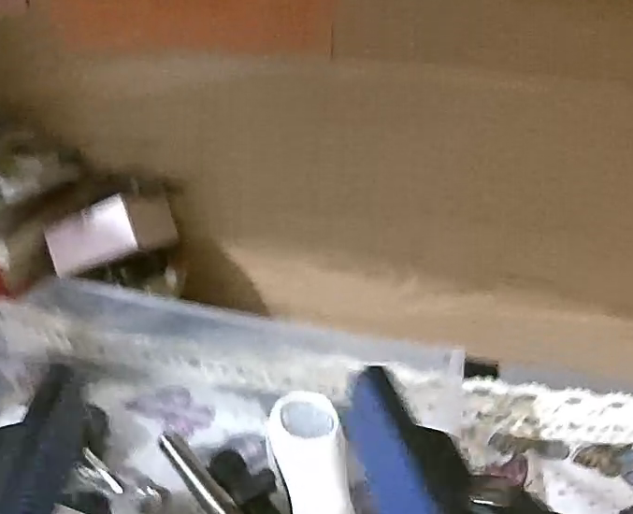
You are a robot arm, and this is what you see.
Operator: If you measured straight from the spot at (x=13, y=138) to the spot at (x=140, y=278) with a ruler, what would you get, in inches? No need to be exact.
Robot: 6 inches.
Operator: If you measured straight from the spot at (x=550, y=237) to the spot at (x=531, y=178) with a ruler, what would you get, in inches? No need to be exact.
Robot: 2 inches.
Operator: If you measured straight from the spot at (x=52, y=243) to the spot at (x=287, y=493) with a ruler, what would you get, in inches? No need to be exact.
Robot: 9 inches.
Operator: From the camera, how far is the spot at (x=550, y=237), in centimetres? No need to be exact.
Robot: 38 centimetres.
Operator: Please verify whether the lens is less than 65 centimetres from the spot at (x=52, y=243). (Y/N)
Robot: Y.
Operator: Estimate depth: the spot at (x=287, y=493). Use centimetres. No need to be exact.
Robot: 28 centimetres.
